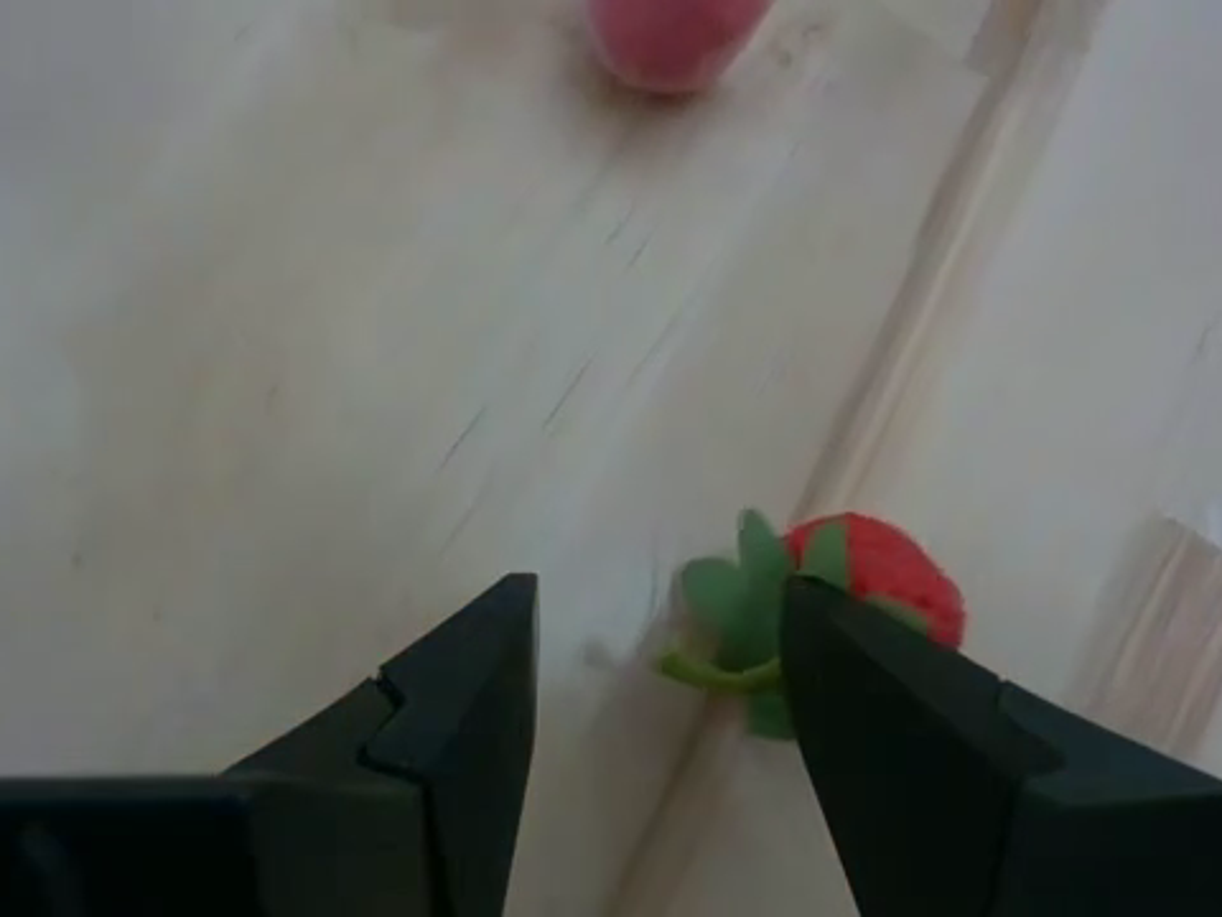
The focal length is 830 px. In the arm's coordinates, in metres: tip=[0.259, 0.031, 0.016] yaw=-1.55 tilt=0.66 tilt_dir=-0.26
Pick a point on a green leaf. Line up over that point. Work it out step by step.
Green leaf: pixel (714, 576)
Spot straight below the gripper: (638, 620)
Offset right in the picture ≈ 0.012 m
Offset up in the picture ≈ 0.006 m
Picture right, in the arm's axes = (cos(yaw), sin(yaw)) = (cos(-1.55), sin(-1.55)) = (0.021, -1.000)
Picture up, in the arm's axes = (-sin(yaw), cos(yaw)) = (1.000, 0.021)
Move = offset right × picture right + offset up × picture up = 0.012 × (0.021, -1.000) + 0.006 × (1.000, 0.021) = (0.006, -0.012) m
Target = tip + move = (0.259, 0.031) + (0.006, -0.012) = (0.265, 0.019) m
Length of the move = √(0.006² + (-0.012)²) = 0.013 m
Lined up before moving (within 0.02 m)? 0.013 < 0.02, so yes
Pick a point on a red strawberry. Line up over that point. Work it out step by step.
Red strawberry: pixel (899, 574)
Spot straight below the gripper: (638, 620)
Offset right in the picture ≈ 0.033 m
Offset up in the picture ≈ 0.004 m
Picture right, in the arm's axes = (cos(yaw), sin(yaw)) = (cos(-1.55), sin(-1.55)) = (0.021, -1.000)
Picture up, in the arm's axes = (-sin(yaw), cos(yaw)) = (1.000, 0.021)
Move = offset right × picture right + offset up × picture up = 0.033 × (0.021, -1.000) + 0.004 × (1.000, 0.021) = (0.005, -0.033) m
Target = tip + move = (0.259, 0.031) + (0.005, -0.033) = (0.264, -0.002) m
Length of the move = √(0.005² + (-0.033)²) = 0.033 m
Lined up before moving (within 0.02 m)? 0.033 ≥ 0.02, so no
